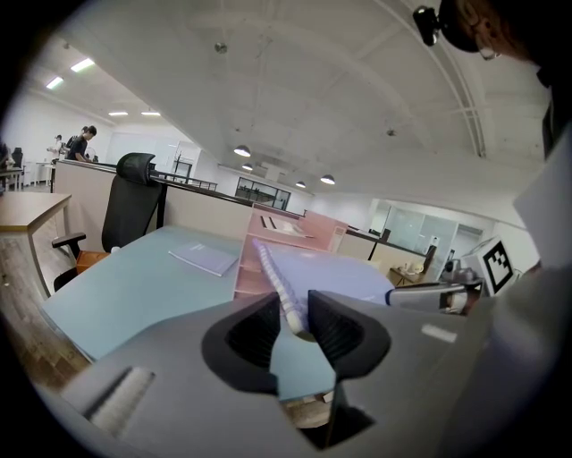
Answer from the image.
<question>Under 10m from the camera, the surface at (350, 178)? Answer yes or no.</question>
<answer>Yes.</answer>
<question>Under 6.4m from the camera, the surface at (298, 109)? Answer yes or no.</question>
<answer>Yes.</answer>
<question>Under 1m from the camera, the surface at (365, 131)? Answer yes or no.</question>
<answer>No.</answer>
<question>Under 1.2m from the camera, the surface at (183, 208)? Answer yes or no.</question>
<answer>Yes.</answer>
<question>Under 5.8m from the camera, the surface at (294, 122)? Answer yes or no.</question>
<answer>Yes.</answer>
